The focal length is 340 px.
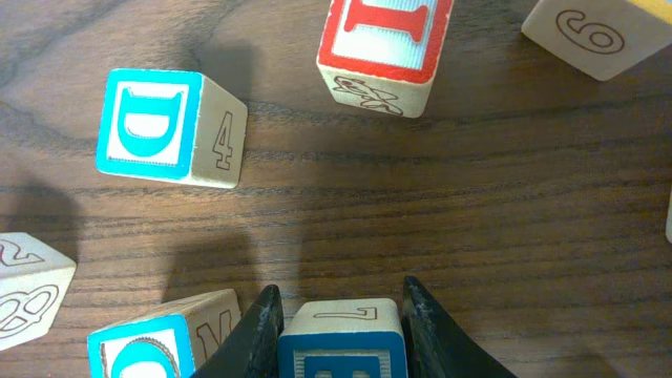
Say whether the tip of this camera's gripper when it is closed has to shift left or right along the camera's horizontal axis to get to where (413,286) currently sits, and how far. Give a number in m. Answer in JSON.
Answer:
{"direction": "right", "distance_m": 0.021}

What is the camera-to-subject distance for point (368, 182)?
0.112 m

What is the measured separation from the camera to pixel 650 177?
0.098 metres

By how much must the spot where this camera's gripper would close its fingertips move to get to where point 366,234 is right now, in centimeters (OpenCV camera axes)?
(1.1, -2.0, 1.5)

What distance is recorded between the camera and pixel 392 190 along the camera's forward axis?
110mm

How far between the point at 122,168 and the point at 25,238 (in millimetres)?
72

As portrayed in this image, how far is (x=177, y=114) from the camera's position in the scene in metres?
0.091

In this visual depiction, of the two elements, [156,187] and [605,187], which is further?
[156,187]

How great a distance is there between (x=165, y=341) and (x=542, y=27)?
136 millimetres

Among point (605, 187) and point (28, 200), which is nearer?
point (605, 187)

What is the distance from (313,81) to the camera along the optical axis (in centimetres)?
11.7

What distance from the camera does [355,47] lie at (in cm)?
8.4

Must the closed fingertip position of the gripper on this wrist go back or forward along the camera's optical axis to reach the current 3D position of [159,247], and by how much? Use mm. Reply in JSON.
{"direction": "forward", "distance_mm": 27}

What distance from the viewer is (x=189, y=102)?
0.299 feet

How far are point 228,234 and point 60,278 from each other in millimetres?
65

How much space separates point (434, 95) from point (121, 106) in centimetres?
9.4

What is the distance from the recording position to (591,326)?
9.7 cm

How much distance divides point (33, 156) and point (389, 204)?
14.1 centimetres

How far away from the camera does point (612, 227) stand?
0.099 metres

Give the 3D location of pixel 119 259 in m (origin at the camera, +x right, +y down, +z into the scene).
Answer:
(-0.079, 0.027, 0.124)

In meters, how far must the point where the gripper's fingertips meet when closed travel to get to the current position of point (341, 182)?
0.041

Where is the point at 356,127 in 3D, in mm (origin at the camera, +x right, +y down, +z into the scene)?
(8, -20, 114)

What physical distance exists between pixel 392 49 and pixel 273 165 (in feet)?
0.182

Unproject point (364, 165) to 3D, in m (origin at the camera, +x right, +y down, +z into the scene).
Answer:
(0.011, -0.007, 0.112)

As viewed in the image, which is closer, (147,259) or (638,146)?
(638,146)
